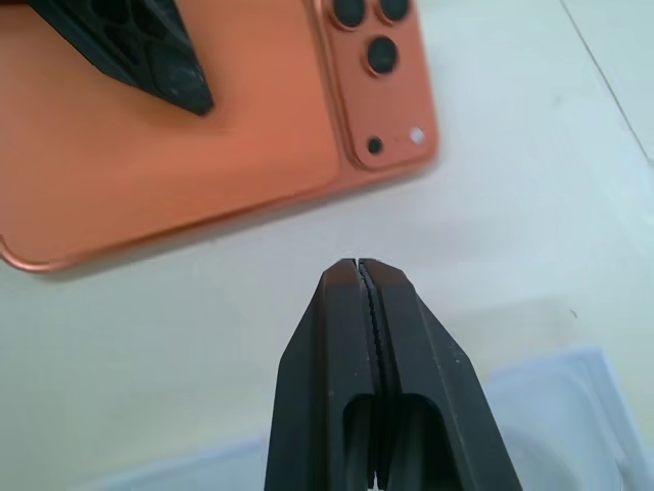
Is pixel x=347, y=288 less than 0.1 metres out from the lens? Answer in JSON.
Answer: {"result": true}
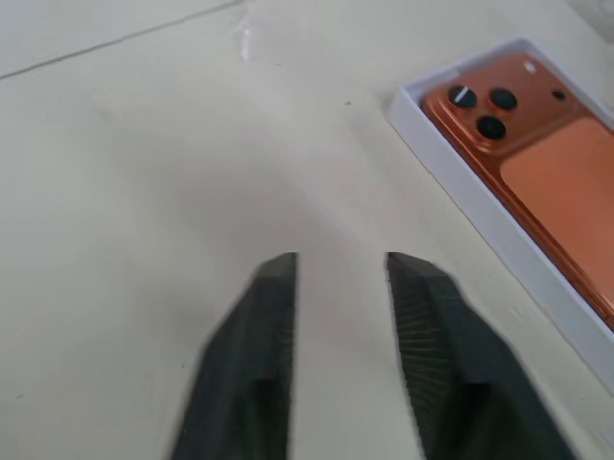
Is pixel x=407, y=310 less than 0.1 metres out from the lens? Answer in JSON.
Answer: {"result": true}
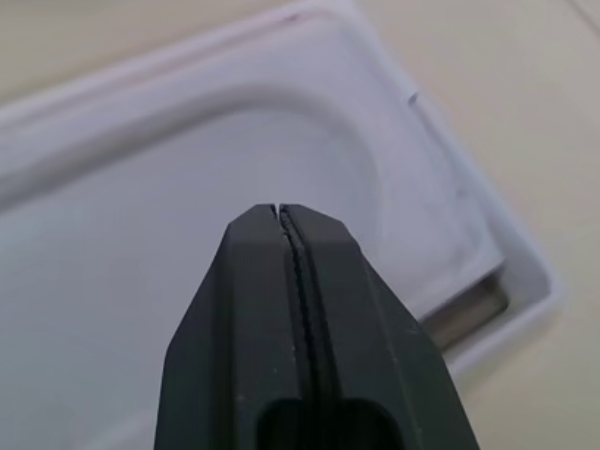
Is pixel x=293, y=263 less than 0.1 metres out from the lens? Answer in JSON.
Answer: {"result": true}
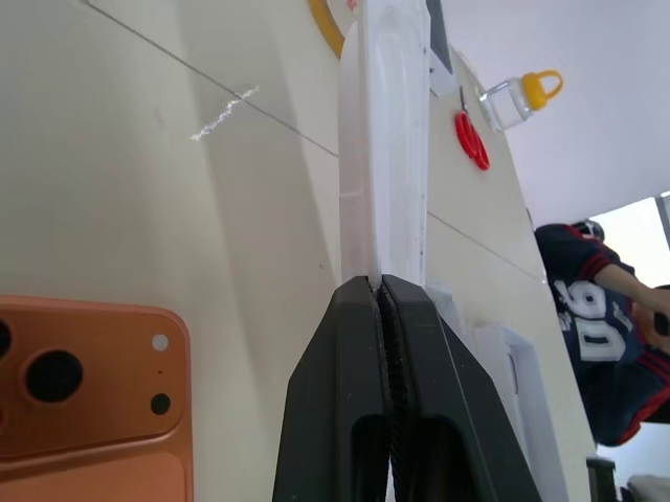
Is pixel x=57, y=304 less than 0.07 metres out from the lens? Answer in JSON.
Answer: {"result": false}
